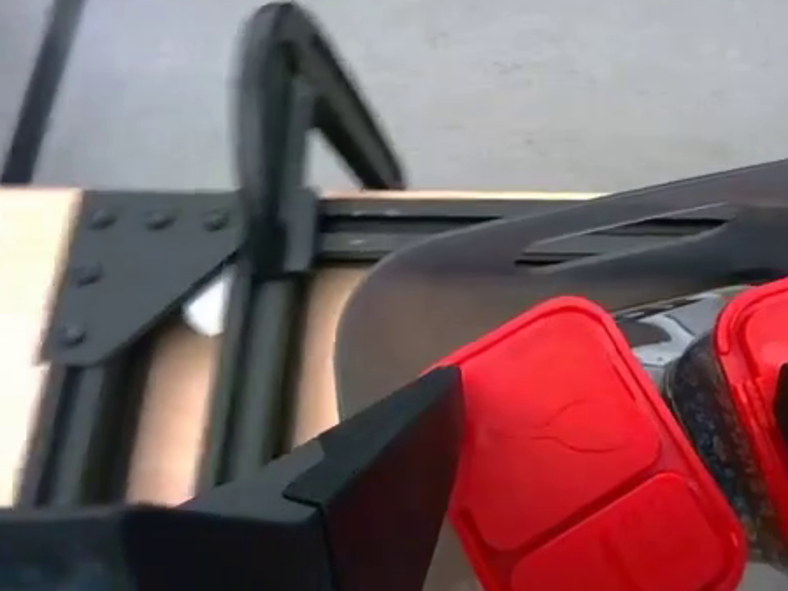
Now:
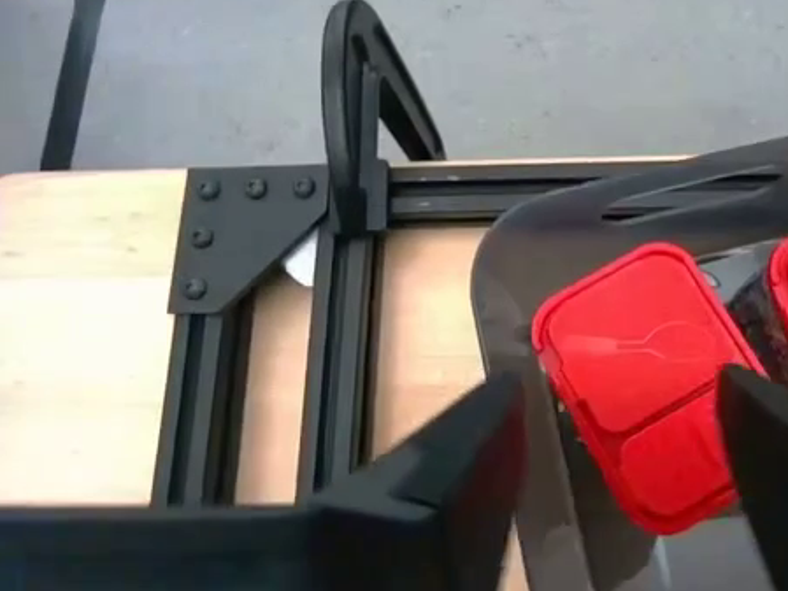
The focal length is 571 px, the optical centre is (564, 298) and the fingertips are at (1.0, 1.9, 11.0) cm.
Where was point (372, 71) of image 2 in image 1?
[306, 86]
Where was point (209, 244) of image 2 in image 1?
[94, 281]
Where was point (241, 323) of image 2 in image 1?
[132, 377]
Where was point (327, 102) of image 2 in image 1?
[241, 120]
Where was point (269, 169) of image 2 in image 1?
[176, 195]
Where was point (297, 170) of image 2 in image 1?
[211, 198]
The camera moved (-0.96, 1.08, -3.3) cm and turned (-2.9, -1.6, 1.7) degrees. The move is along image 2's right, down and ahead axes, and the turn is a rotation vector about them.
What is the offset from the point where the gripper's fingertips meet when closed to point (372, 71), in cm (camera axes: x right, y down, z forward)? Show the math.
Match in image 1: (306, 86)
Lens distortion: small
Corrected for the turn = (306, 86) rotated by (2.9, 1.6, -1.7) degrees = (313, 63)
Parallax in x = 313 - 372 = -59 px
Pixels from centre = 313 - 564 = -251 px
Depth = (focal length × move right - pixels from centre × move ahead) / parallax = (571 × (-0.96) - (-251) × (-3.3)) / (-59) = (-548.16 - 828.3) / (-59) = -1376.46 / (-59) = 23.3 cm
Right of the camera = (x - centre x) × depth / focal length = (372 - 564) × 23.3 / 571 = -7.8 cm
Down from the camera = (y - centre y) × depth / focal length = (71 - 298) × 23.3 / 571 = -9.3 cm
Offset = (right, down, depth) - fingertips = (-7.8, -9.3, 23.3) - (1.0, 1.9, 11.0) = (-8.8, -11.2, 12.3) cm
Between the fingers? no
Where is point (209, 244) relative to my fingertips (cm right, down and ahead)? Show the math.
Match in image 1: (94, 281)
Lens distortion: small
Corrected for the turn = (94, 281) rotated by (2.9, 1.6, -1.7) degrees = (118, 266)
Parallax in x = 118 - 209 = -91 px
Pixels from centre = 118 - 564 = -446 px
Depth = (focal length × move right - pixels from centre × move ahead) / parallax = (571 × (-0.96) - (-446) × (-3.3)) / (-91) = (-548.16 - 1471.8) / (-91) = -2019.96 / (-91) = 22.2 cm
Right of the camera ≈ -14.0 cm
Down from the camera ≈ -2.1 cm
Offset = (right, down, depth) - fingertips = (-14.0, -2.1, 22.2) - (1.0, 1.9, 11.0) = (-15.0, -4.0, 11.2) cm
Between the fingers? no
